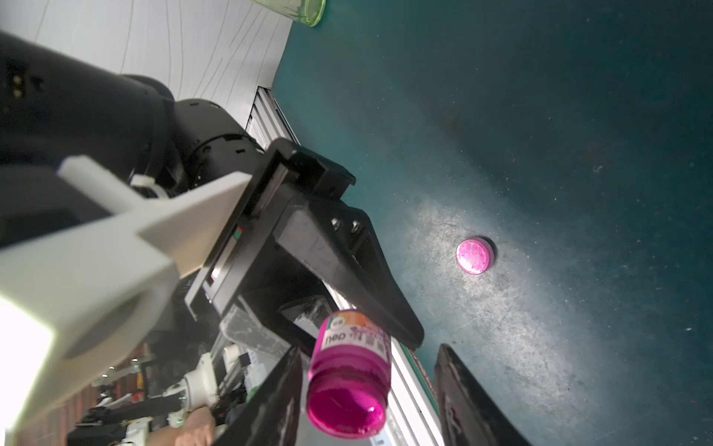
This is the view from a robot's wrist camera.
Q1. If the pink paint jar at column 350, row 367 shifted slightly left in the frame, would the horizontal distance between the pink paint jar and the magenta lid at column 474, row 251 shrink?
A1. No.

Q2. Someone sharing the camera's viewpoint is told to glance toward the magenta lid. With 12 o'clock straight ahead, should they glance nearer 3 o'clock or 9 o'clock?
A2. 3 o'clock.

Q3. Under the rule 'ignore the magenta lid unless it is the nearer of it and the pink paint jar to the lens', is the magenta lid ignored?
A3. Yes.

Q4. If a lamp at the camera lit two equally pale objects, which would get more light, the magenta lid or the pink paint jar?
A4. The pink paint jar.

